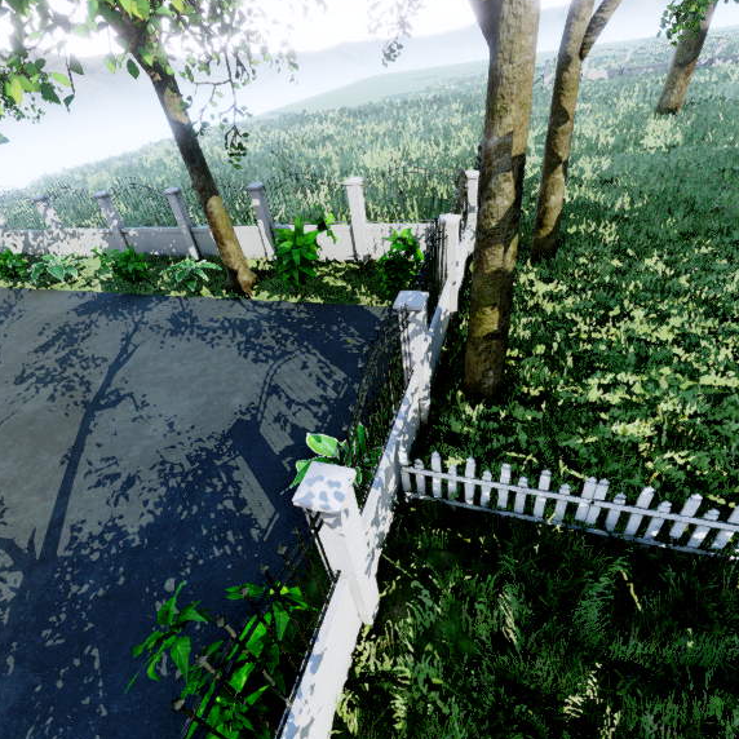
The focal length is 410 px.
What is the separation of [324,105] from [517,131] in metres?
61.4

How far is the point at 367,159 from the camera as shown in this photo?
22616mm

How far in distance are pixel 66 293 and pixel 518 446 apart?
15.7 m

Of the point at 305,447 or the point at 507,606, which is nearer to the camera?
the point at 507,606

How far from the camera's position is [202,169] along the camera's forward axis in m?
10.8

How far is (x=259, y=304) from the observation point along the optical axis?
1203 centimetres

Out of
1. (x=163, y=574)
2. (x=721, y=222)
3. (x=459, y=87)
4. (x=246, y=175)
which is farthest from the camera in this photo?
(x=459, y=87)

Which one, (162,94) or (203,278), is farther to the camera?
(203,278)

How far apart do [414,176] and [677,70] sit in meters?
15.3

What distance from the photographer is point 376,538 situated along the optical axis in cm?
530

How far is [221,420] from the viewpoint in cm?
827

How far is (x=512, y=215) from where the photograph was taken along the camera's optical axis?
566 cm

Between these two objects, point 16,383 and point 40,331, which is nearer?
point 16,383

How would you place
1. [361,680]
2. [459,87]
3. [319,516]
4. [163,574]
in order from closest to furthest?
[319,516] → [361,680] → [163,574] → [459,87]

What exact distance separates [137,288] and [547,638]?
15.0 meters

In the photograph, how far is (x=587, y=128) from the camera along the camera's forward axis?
21.6 meters

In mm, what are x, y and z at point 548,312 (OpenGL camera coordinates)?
(3949, 1273, -9150)

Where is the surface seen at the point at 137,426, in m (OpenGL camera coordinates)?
(-4.74, -1.17, -8.43)

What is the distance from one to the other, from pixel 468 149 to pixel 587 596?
21476mm

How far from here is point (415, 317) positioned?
19.7 feet

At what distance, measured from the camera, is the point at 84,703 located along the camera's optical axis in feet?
15.7

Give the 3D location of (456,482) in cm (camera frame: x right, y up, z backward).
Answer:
(118, -154, -566)

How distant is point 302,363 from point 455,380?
356 centimetres
